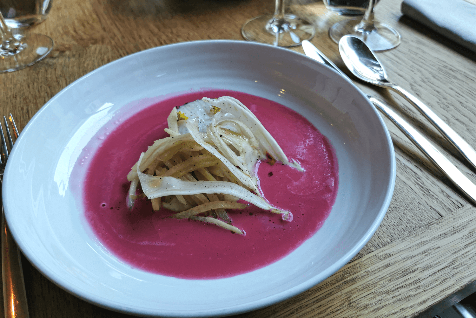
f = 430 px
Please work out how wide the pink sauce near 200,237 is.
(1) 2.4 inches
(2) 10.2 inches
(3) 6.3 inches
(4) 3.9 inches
3
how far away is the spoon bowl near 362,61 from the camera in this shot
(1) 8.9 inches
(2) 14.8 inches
2
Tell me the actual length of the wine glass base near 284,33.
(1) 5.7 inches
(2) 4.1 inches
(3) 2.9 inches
3
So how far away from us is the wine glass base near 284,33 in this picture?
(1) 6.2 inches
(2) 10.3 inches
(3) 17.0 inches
3
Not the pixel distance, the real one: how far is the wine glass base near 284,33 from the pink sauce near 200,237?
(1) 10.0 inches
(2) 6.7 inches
1
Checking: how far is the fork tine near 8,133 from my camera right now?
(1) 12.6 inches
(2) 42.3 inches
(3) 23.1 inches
1
